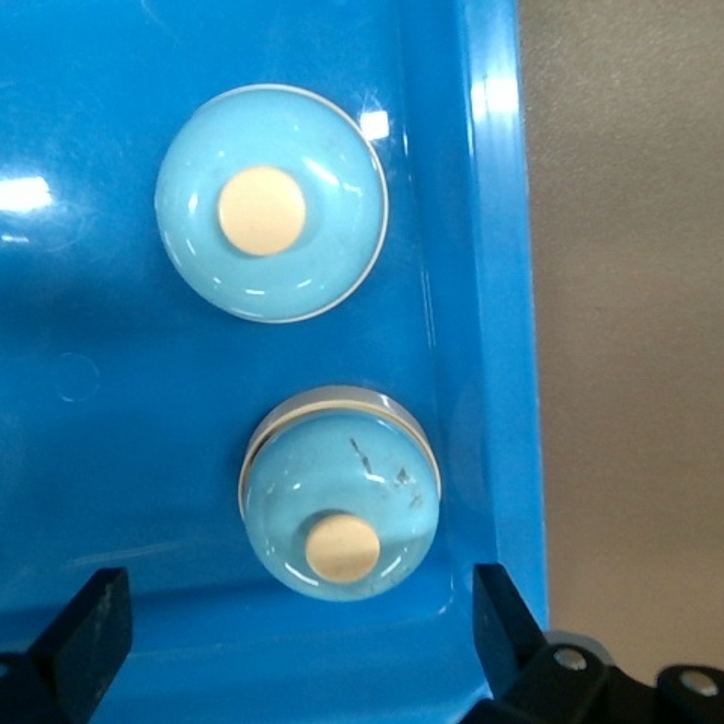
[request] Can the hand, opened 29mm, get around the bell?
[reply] No
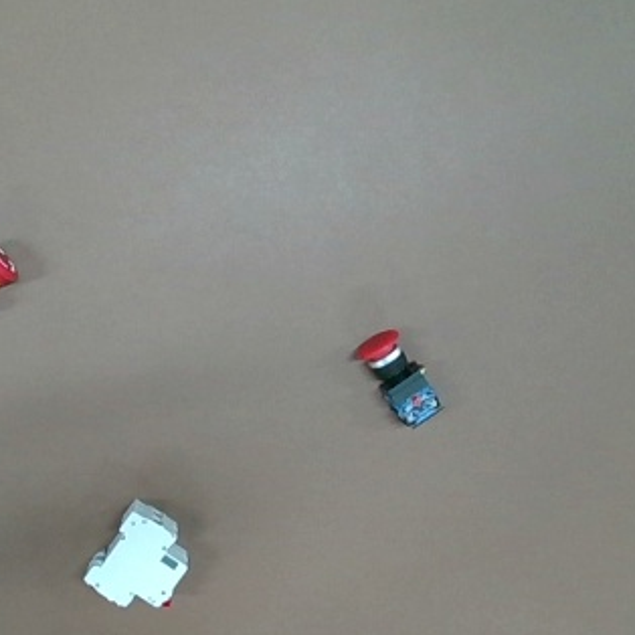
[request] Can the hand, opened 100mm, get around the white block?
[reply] Yes
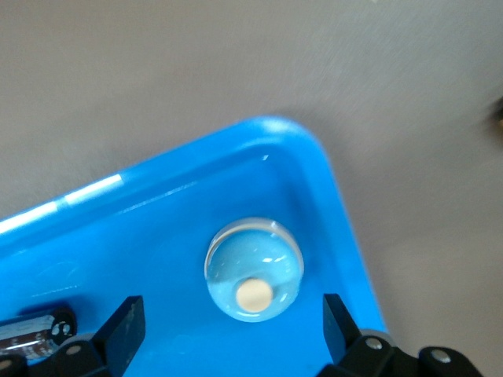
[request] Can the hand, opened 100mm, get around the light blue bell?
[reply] Yes
